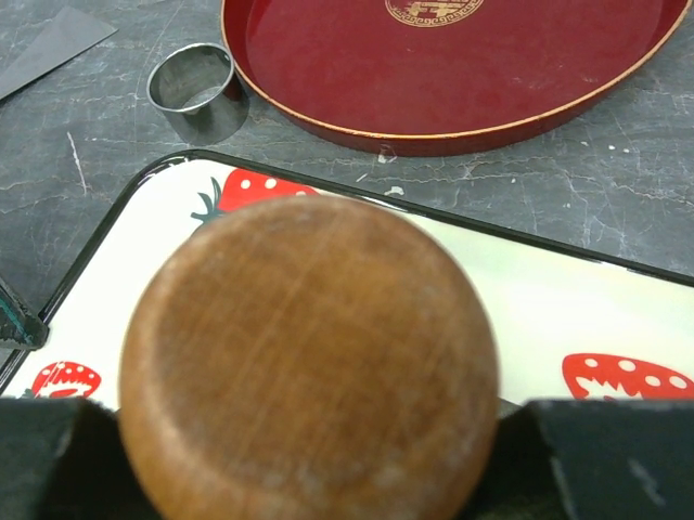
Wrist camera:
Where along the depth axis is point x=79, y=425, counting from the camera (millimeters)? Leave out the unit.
32
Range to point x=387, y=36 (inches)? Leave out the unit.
12.7
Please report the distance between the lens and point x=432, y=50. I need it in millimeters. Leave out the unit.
310
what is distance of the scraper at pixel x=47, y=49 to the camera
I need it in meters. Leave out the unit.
0.395
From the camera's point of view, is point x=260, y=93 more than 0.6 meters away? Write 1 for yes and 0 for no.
0
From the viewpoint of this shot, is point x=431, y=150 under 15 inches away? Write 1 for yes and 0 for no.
1
